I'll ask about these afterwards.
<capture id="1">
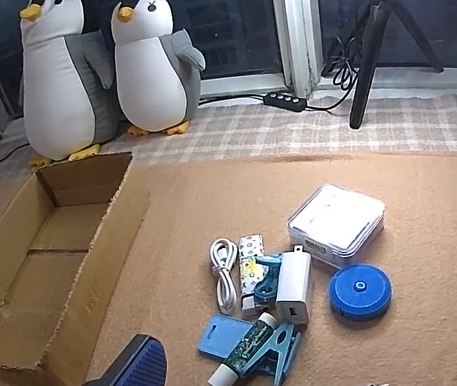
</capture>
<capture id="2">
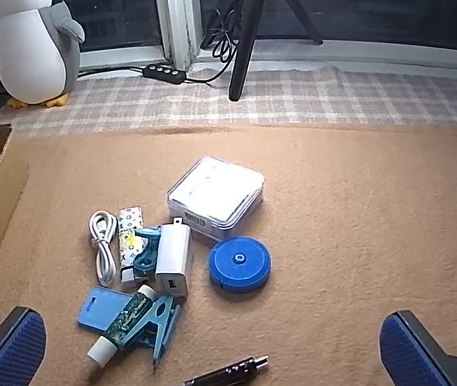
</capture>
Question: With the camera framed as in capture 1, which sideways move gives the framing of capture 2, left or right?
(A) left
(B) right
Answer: (B)

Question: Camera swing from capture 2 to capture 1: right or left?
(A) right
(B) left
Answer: (B)

